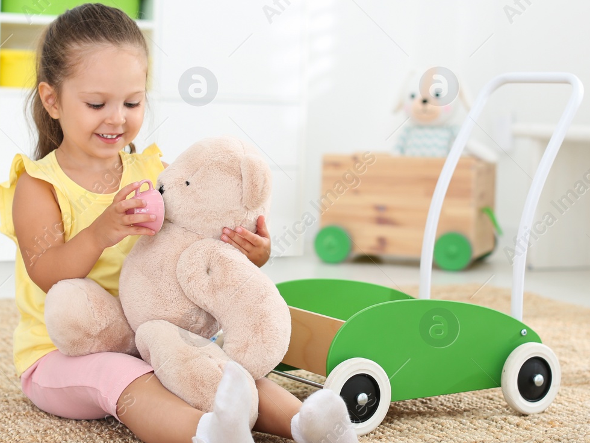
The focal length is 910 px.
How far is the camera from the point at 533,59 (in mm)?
2750

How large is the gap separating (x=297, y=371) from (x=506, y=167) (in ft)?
5.50

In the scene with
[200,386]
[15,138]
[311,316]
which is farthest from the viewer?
[15,138]

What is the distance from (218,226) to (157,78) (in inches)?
57.7

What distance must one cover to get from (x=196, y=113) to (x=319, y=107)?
0.62 m

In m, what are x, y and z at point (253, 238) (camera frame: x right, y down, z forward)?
(-0.04, 0.02, 0.99)

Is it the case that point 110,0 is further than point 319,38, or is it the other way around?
point 319,38

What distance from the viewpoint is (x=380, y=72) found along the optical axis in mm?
2998

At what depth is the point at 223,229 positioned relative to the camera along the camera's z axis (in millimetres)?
982

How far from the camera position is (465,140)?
124 cm

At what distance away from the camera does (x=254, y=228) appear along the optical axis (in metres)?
1.01

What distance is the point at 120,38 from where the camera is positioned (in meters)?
1.03

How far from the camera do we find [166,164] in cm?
125

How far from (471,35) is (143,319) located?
87.1 inches

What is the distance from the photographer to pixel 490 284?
6.99 feet

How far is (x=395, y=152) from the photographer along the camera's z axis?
252cm

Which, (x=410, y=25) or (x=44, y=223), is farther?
(x=410, y=25)

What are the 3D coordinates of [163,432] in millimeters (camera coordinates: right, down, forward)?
(-132, 212, 916)

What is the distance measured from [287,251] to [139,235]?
62.7 inches

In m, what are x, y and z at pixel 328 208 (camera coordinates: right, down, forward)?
(0.09, -0.04, 2.48)

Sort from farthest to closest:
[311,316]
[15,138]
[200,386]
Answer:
[15,138]
[311,316]
[200,386]

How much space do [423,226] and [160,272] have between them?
1.48 meters

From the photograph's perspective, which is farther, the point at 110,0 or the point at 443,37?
the point at 443,37
